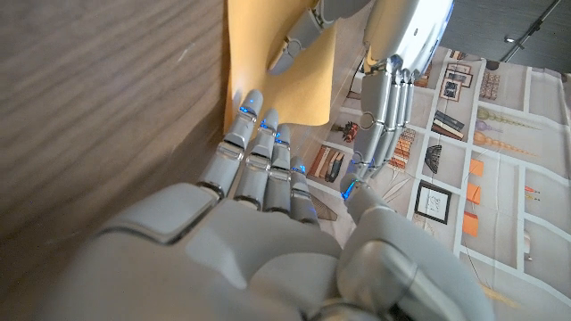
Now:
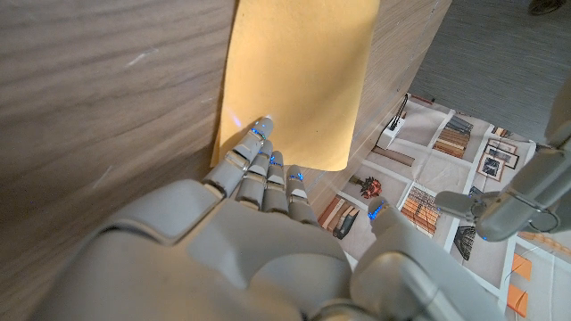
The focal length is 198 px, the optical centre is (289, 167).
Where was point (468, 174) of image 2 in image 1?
[432, 100]
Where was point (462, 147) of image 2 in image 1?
[426, 76]
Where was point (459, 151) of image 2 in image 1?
[424, 80]
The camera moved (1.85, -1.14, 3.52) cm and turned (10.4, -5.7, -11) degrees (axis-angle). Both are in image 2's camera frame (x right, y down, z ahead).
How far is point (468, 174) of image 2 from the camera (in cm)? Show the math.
Match in image 1: (432, 100)
Lens distortion: small
Without the rotation = (432, 100) rotated by (-10.4, 5.7, 11) degrees = (466, 165)
Disparity in y = 165 - 174 = -9 px, too small to triangulate
Estimated depth ≈ 114.5 cm
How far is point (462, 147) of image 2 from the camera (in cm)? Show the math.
Match in image 1: (426, 76)
Lens distortion: small, but non-square pixels can throw off triangulation
Estimated depth ≈ 122.5 cm
